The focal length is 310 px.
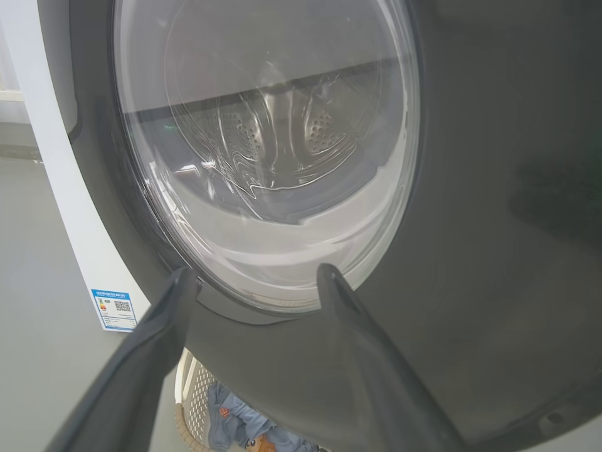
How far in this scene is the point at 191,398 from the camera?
15.90 inches

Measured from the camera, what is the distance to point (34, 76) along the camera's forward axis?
0.293m

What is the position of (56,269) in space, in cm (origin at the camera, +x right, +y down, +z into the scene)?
(-56.6, 10.2, 65.5)

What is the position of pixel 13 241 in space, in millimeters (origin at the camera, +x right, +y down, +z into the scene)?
(-728, 41, 695)

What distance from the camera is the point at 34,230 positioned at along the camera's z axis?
2.434 ft

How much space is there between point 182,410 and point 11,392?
33.2 centimetres

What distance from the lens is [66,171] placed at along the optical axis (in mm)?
362

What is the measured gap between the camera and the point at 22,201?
0.827m

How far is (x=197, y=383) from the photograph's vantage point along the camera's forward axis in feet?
1.420

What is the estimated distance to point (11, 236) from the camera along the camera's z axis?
0.706 meters

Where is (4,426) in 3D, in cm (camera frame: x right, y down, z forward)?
(-43.7, 30.0, 39.8)

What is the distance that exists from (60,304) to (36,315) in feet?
0.150

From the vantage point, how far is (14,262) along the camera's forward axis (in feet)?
2.117

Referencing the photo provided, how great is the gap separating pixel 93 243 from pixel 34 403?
0.903 feet

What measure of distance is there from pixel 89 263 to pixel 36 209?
1.907 ft

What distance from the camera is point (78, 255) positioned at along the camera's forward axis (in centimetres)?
44.0
